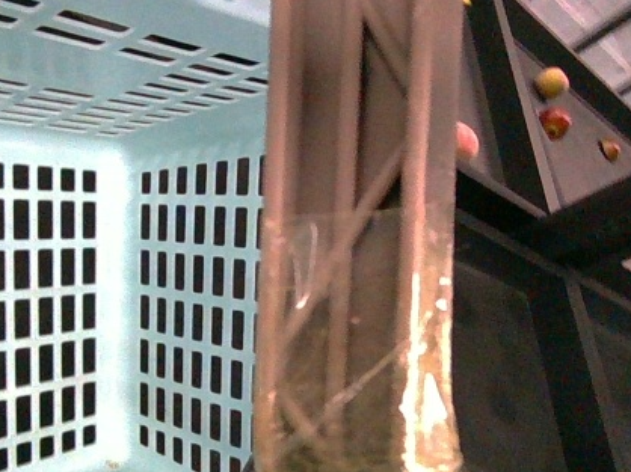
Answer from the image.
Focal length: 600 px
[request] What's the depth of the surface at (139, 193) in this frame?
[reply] 34.4 cm
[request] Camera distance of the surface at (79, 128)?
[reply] 28.9 cm
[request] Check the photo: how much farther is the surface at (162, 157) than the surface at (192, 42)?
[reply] 13.7 cm
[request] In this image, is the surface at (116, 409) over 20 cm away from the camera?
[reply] yes
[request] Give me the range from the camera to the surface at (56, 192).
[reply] 32.3 cm
